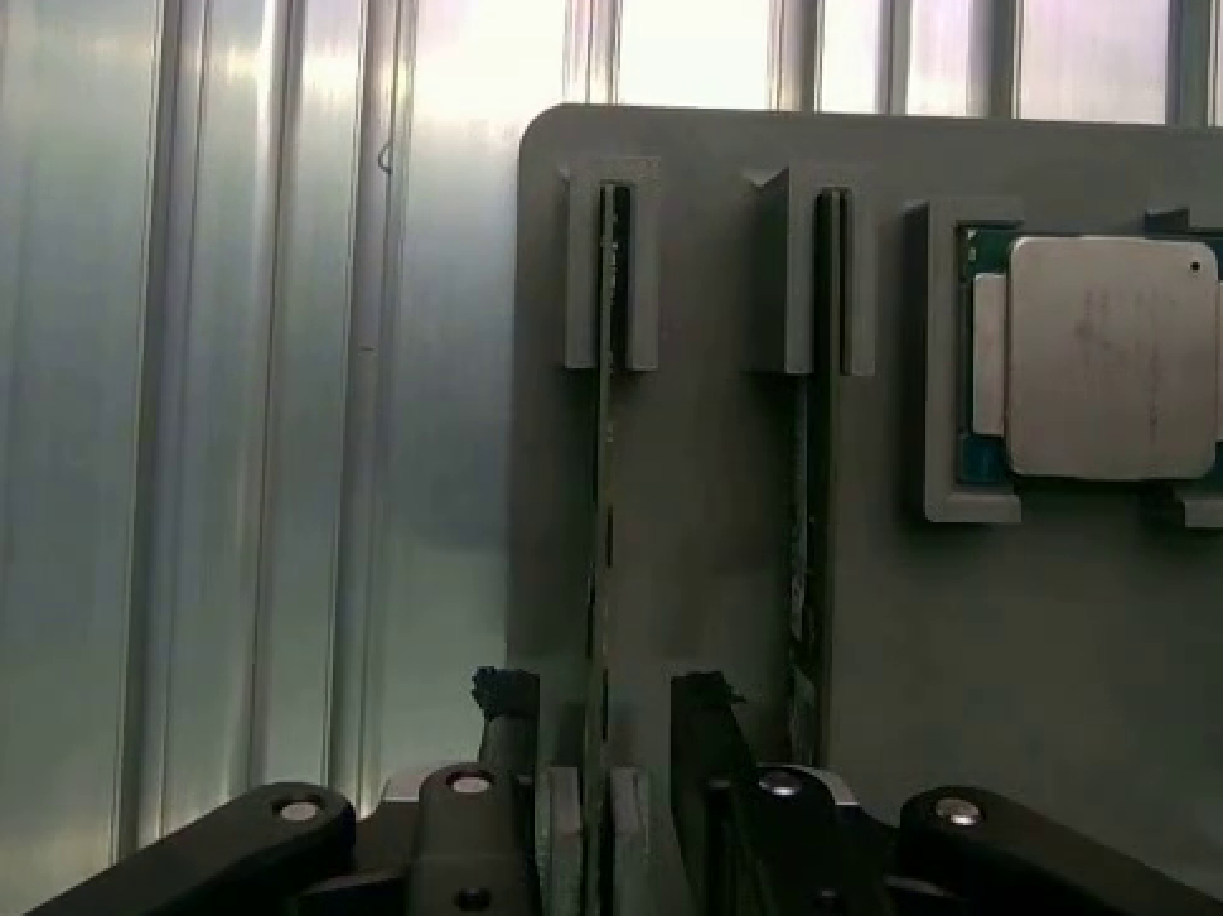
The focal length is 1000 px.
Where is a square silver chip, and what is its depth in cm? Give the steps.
Location: (1113, 362)
Endpoints: (1113, 238), (1113, 480)
Size in pixels = 480 - 238 = 242 px
Actual size ≈ 4.3 cm
Depth = focal length · actual size / size in pixels = 1000 · 4.3 / 242 = 17.8 cm
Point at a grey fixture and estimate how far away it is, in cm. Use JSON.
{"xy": [709, 551], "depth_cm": 18.4}
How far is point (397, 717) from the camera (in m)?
0.189
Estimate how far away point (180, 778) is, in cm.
19.0
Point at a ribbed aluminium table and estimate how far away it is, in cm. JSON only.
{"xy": [132, 346], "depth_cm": 19.1}
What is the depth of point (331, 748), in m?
0.190
